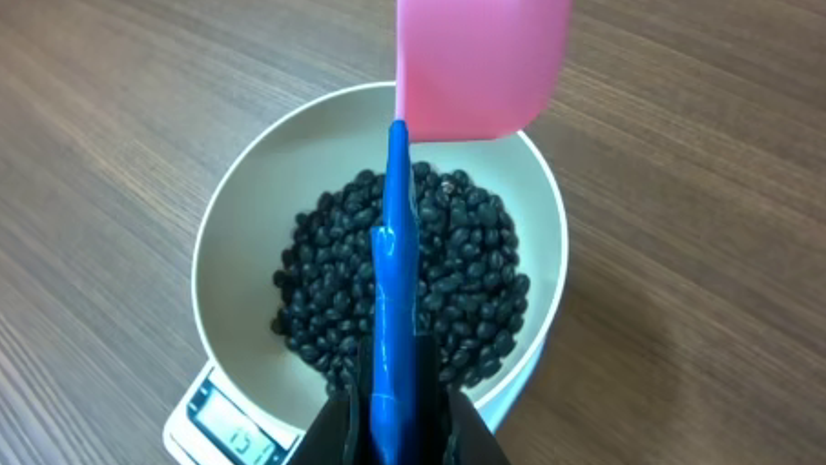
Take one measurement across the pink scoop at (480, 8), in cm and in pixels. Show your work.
Physical size ≈ 3.3 cm
Edge pixels: (397, 7), (569, 10)
Apparent size = √((569 - 397)² + (10 - 7)²) = 172 px
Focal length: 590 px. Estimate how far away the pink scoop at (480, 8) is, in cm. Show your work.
Depth = focal length · physical size / apparent size = 590 · 3.3 / 172 = 11.3 cm
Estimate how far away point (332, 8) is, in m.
0.466
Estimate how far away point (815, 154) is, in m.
0.330
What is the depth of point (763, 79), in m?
0.357
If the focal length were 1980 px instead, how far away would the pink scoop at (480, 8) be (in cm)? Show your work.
Depth = focal length · physical size / apparent size = 1980 · 3.3 / 172 = 38.0 cm
